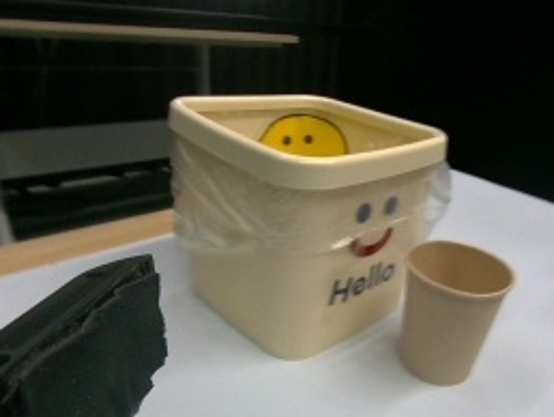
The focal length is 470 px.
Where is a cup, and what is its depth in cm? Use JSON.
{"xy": [452, 310], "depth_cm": 28.5}
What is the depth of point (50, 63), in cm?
173.5
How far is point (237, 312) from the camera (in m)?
0.344
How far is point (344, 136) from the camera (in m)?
0.423
